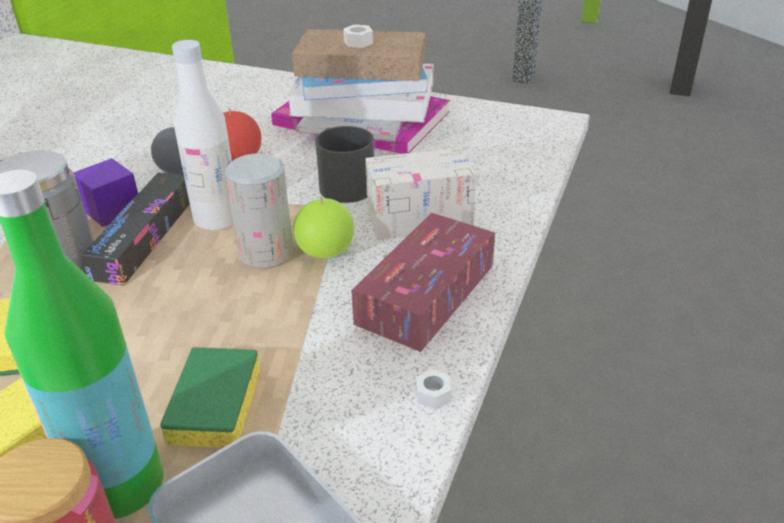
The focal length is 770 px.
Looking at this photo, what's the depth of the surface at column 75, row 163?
44.4 inches.
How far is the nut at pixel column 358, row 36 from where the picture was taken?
44.6 inches.
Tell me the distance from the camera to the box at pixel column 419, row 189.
36.4 inches.
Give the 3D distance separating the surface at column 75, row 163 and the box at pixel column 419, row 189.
21.3 inches.
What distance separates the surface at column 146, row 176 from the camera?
43.1 inches.
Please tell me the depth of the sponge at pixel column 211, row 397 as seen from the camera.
27.9 inches.
